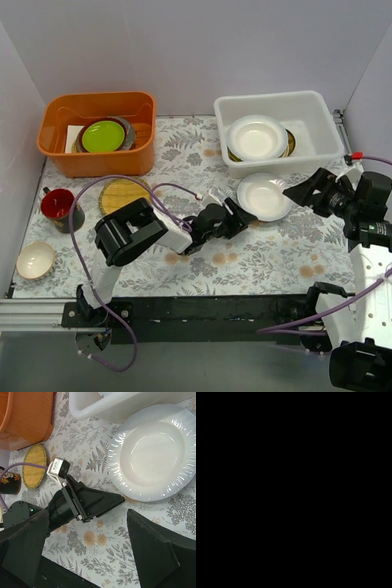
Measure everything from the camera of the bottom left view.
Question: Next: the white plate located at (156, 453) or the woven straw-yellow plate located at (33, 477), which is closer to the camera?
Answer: white plate

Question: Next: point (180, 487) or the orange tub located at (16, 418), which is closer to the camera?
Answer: point (180, 487)

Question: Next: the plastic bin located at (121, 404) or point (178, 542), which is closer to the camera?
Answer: point (178, 542)

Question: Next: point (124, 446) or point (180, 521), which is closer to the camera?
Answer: point (180, 521)

